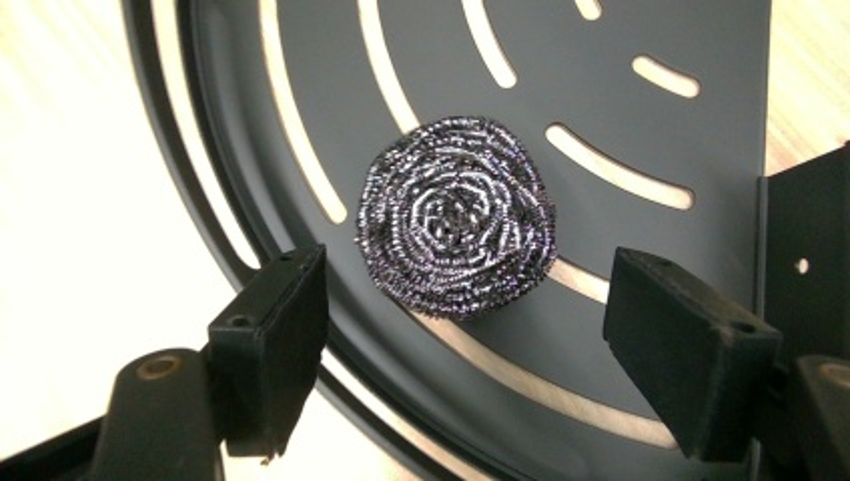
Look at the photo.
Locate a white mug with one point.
Not in the image.
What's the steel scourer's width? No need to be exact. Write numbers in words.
Five centimetres.
